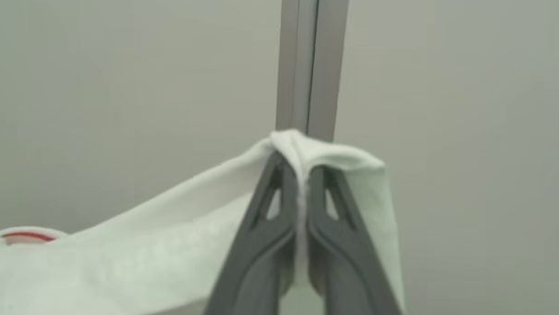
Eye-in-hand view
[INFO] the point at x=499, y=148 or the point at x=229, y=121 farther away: the point at x=229, y=121
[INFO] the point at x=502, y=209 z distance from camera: 462 mm
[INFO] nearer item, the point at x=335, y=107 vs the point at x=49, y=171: the point at x=335, y=107
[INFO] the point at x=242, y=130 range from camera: 520 mm
